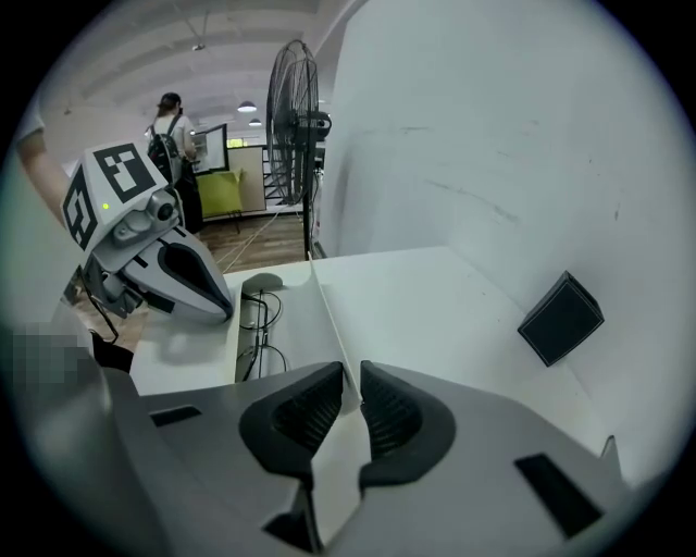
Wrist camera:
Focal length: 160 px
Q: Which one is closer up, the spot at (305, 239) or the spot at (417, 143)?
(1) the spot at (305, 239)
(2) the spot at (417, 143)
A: 2
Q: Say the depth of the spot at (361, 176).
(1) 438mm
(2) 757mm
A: 2
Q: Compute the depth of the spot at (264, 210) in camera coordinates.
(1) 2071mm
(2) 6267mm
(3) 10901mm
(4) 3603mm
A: 1
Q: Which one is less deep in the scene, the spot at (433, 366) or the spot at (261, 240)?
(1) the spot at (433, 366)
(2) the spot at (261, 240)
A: 1
